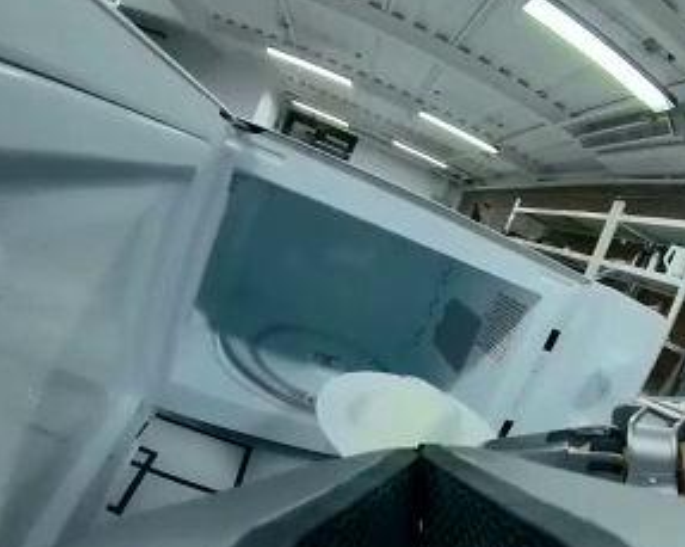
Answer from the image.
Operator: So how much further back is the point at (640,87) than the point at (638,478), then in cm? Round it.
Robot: ~165cm
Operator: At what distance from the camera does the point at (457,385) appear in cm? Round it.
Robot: ~40cm
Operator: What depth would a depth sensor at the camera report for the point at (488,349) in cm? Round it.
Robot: ~36cm
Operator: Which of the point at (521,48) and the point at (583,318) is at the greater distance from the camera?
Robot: the point at (521,48)
